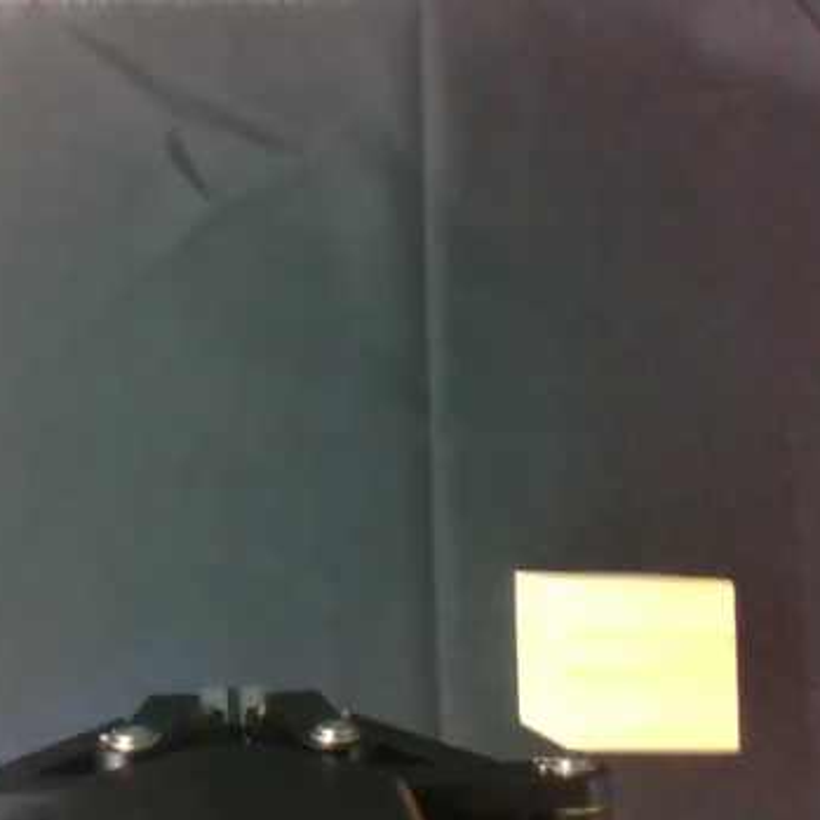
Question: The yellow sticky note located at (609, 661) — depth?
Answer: 0.373m

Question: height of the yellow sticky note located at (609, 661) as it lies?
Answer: 0.060m

